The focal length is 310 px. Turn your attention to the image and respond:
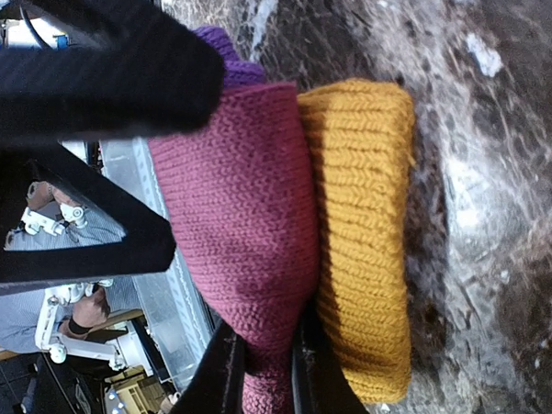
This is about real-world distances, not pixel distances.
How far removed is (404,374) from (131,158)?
279 mm

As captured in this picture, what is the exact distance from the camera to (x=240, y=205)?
0.060m

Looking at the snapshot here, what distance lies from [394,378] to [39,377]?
15.250 feet

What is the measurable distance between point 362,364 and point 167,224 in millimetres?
66

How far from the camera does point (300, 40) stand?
0.243ft

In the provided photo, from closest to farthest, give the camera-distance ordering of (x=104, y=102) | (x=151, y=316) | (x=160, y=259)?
(x=104, y=102) < (x=160, y=259) < (x=151, y=316)

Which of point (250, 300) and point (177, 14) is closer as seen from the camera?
point (250, 300)

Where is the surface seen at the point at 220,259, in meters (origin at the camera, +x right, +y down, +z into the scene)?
(-0.012, 0.011, 0.065)

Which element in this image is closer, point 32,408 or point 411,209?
point 411,209

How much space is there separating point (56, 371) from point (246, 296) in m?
4.736

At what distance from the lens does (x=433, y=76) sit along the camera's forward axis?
0.162ft

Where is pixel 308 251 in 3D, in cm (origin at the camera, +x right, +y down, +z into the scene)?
(0.7, 0.9, 6.4)

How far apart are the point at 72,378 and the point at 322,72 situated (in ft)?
15.763

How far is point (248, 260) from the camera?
0.206 feet

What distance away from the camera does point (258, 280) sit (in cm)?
6.3

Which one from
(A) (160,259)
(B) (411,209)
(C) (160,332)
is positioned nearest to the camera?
(B) (411,209)

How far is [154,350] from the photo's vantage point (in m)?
0.766

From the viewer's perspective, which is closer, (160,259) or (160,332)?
(160,259)

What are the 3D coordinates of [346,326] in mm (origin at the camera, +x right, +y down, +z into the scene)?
(16, 26, 64)

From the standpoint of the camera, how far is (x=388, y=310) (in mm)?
58

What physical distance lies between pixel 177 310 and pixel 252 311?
0.234 meters

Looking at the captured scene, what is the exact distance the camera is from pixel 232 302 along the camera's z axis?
0.213ft

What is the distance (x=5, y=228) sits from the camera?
77mm
